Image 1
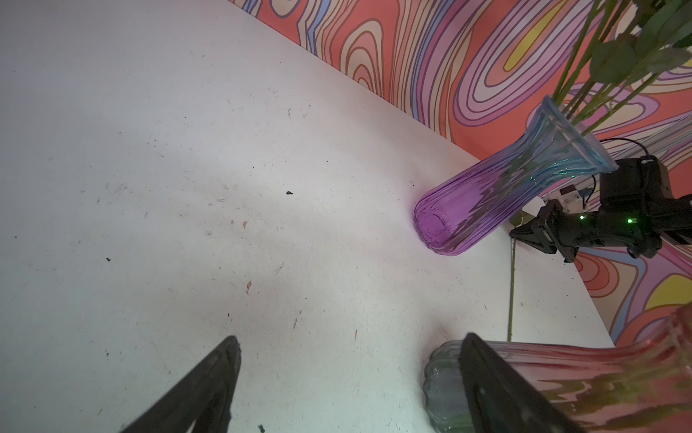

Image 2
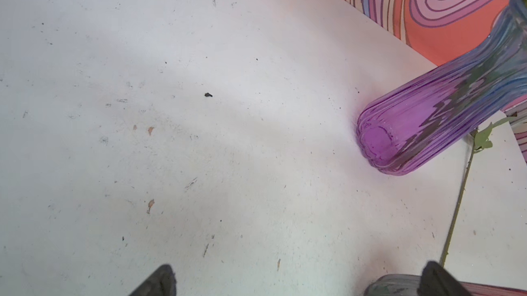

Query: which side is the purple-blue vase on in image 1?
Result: right
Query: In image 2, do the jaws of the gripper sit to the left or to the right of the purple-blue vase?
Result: left
